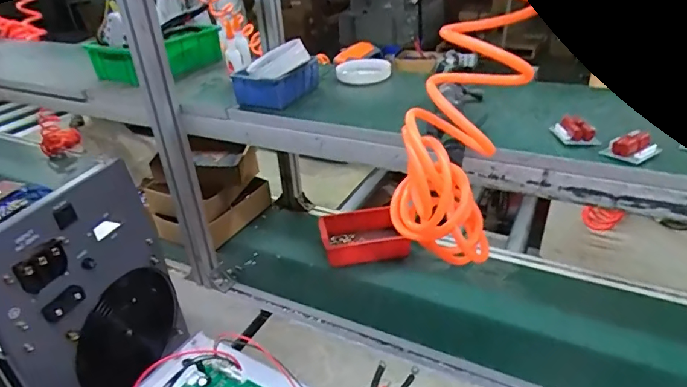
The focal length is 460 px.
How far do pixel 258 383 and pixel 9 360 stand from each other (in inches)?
12.72

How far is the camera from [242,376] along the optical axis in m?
0.460

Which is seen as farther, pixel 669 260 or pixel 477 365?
pixel 669 260

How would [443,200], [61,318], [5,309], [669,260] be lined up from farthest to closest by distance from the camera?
1. [669,260]
2. [61,318]
3. [5,309]
4. [443,200]

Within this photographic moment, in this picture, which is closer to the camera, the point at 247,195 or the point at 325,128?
the point at 325,128

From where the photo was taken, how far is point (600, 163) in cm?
53.8

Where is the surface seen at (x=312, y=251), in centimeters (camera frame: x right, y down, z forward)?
(-6.8, 12.8, 101.4)

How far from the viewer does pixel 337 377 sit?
31.27 inches

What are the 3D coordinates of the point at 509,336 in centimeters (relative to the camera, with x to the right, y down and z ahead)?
(29.0, 25.0, 80.7)

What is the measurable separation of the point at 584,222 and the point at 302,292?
0.647 meters

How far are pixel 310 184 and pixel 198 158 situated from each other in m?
0.308

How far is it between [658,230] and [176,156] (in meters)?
1.018

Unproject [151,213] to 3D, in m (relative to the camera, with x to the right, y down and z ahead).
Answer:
(-0.448, 0.046, 1.078)

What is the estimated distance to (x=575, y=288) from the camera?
860 mm

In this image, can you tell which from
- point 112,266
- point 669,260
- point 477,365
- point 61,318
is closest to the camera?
point 61,318

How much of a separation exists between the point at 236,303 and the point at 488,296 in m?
0.501

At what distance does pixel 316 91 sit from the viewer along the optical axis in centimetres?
80.9

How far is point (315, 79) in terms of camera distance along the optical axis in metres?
0.806

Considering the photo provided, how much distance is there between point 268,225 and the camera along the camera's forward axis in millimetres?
1141

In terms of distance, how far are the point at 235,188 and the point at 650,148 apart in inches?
32.20

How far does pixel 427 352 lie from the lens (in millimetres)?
810

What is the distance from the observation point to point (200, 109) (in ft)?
2.573

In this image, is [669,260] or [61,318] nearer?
[61,318]
